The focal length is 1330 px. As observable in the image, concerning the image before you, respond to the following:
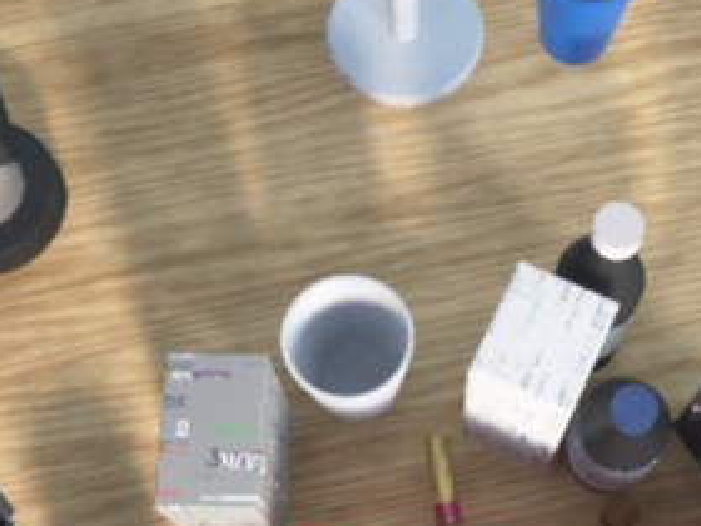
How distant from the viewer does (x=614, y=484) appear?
91.7 centimetres

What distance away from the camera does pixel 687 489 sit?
3.136 ft

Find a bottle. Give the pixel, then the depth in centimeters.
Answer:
(617, 437), 84.8 centimeters

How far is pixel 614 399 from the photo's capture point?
83.4 centimetres

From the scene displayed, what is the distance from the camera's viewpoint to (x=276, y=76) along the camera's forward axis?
1.088 m
